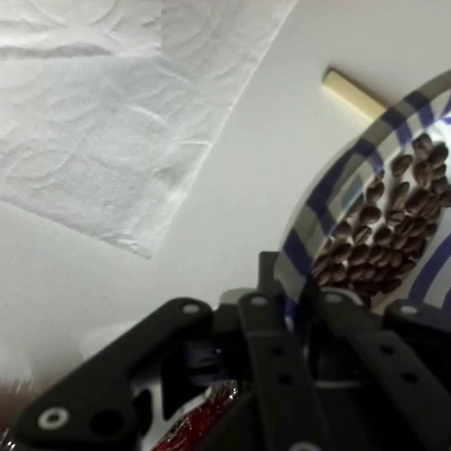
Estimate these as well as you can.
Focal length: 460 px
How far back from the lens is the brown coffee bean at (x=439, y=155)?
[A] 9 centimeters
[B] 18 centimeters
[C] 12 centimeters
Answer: [B]
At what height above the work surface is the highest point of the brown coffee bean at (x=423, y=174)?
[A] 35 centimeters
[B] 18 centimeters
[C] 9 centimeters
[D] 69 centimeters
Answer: [C]
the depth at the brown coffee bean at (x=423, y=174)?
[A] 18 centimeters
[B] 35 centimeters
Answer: [A]
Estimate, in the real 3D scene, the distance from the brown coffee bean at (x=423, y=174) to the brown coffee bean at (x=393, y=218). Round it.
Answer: 2 centimeters
